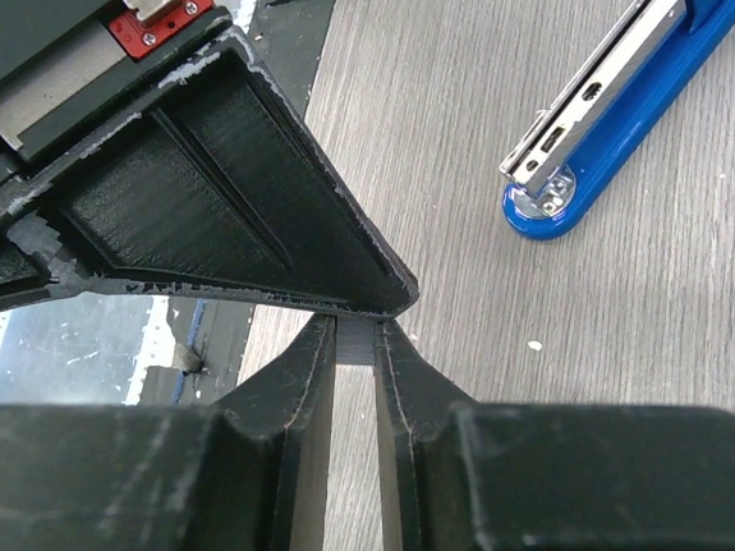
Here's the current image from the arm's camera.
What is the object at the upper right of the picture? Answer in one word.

Stapler

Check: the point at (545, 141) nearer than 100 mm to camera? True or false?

false

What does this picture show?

Gripper jaws reach toward a worn black object with a red part, with a blue stapler lying nearby on a wood-grain surface.

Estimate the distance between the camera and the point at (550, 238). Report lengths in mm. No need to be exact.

Approximately 223 mm.

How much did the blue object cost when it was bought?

Can't tell from the photo

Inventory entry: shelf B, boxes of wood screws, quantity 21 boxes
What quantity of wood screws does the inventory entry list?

21 boxes

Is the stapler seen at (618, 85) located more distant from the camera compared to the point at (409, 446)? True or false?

true

